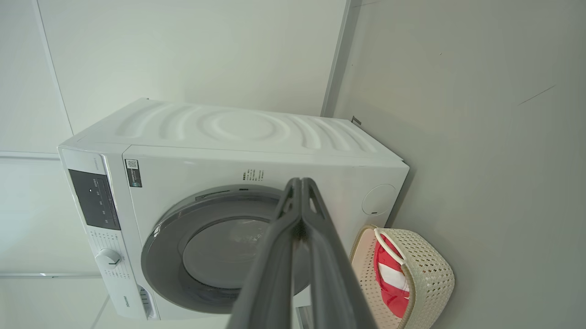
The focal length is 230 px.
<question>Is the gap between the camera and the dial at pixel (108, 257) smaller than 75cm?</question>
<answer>yes</answer>
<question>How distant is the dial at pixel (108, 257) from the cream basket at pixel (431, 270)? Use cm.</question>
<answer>75.1</answer>
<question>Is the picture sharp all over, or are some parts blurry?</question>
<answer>The picture is a little soft, and the dark gripper in the foreground looks blurry.</answer>
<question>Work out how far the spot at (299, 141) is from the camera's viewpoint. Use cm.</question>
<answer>64.2</answer>
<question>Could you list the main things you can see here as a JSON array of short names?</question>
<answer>["white washing machine", "cream basket", "red and white fabric", "dark gripper", "grey floor", "pale panels"]</answer>
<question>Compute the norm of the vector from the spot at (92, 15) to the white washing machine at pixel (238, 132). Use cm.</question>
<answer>70.0</answer>
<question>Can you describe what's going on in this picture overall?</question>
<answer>The view is turned on its side and shows a white front-loading washing machine standing against pale panels on a plain grey floor. A cream basket with red and white fabric inside sits in front of it. A dark gripper reaches into the view from the edge of the frame.</answer>
